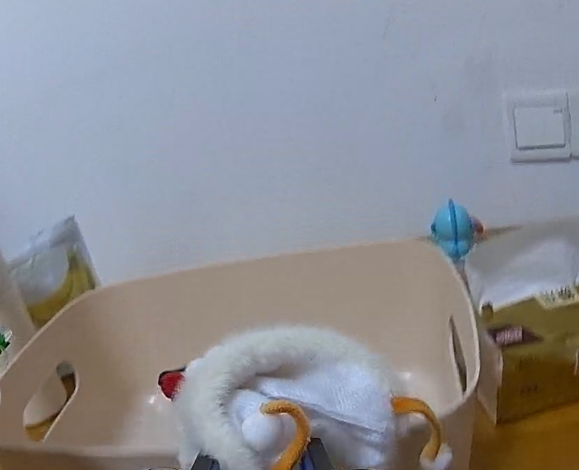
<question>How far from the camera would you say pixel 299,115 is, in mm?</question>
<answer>about 633 millimetres</answer>
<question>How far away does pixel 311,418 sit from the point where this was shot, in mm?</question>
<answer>about 128 millimetres</answer>
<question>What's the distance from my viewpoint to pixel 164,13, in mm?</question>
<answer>about 599 millimetres</answer>
